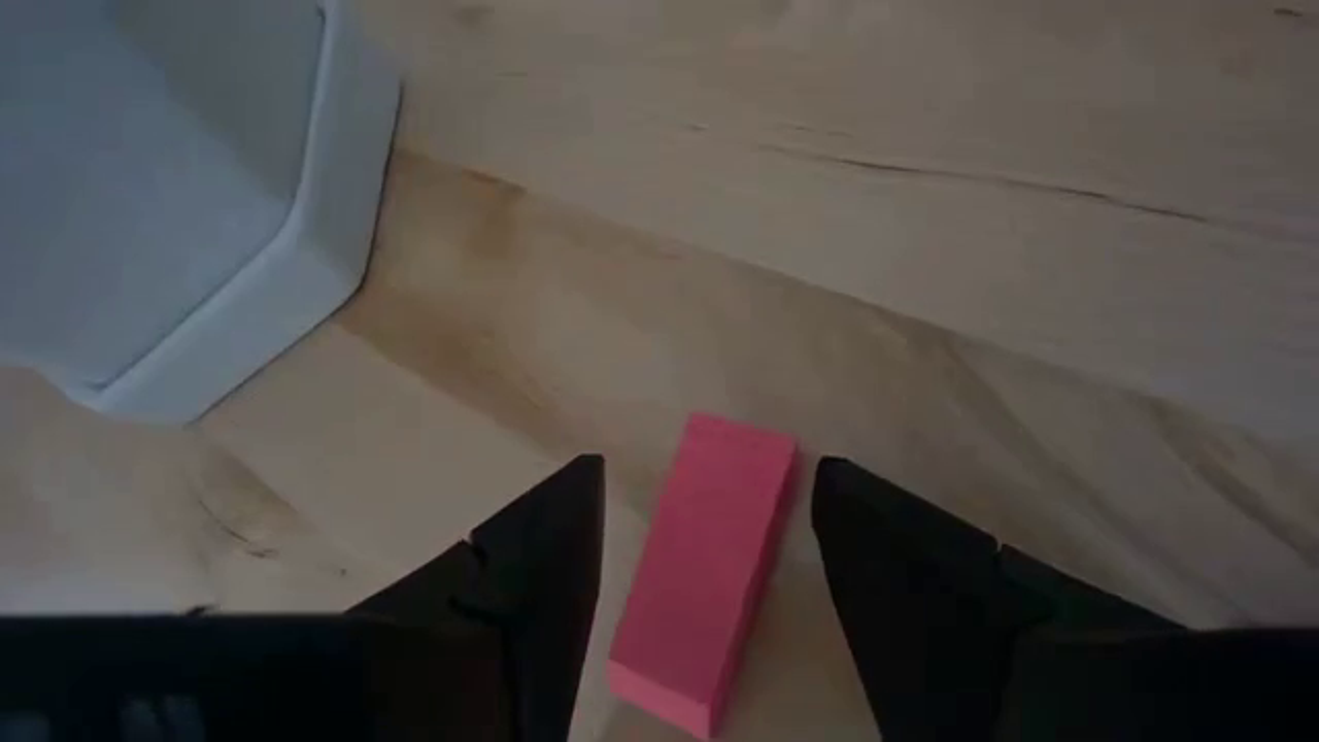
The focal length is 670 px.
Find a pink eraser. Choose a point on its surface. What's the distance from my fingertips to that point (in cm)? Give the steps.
Where the fingertips would meet: pixel (725, 493), depth ~ 11.0 cm
Pink eraser: pixel (707, 561), depth ~ 10.3 cm
Ahead = object depth - fingertip depth = 10.3 - 11.0 = -0.7 cm
Right of the fingertips ~ -0.3 cm
Down from the fingertips ~ 0.9 cm
Distance = sqrt(ahead**2 + right**2 + down**2) = sqrt((-0.7)**2 + (-0.3)**2 + 0.9**2) = 1.2 cm
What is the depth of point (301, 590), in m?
0.135
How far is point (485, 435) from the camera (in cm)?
12.9
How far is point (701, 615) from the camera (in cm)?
10.1
